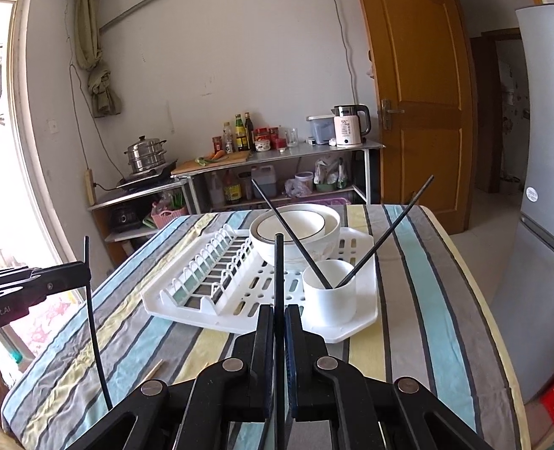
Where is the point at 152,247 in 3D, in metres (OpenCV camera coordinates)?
(-0.328, 0.055, 0.629)

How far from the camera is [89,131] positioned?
1.360 metres

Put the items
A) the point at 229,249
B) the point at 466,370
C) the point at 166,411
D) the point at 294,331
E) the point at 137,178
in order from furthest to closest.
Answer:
the point at 137,178 → the point at 229,249 → the point at 466,370 → the point at 294,331 → the point at 166,411

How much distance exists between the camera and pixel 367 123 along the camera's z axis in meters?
1.297

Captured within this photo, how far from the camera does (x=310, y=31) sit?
1429 mm

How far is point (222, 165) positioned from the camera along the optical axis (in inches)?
53.69

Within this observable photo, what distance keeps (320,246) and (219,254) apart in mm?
232

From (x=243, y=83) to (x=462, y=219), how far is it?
74.33 inches

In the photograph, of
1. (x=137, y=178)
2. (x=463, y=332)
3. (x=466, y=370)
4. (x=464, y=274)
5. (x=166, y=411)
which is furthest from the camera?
(x=137, y=178)

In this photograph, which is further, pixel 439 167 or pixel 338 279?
pixel 439 167

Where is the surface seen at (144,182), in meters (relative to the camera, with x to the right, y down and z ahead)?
(-0.775, -0.265, 1.388)

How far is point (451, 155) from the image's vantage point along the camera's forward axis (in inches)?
57.01

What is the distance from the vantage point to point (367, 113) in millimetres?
1267

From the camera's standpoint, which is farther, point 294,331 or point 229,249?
point 229,249

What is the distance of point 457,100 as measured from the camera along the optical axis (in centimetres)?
128.2

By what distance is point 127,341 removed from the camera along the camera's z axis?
0.333 meters

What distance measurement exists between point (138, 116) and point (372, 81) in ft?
5.615

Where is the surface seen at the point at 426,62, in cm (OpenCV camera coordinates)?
(91.8, -103.7, 118.8)

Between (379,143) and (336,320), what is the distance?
4.400 ft

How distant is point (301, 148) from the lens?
151.3 cm

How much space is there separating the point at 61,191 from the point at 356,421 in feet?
5.581

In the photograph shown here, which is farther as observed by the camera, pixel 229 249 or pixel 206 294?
pixel 229 249

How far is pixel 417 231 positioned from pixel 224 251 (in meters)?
0.415
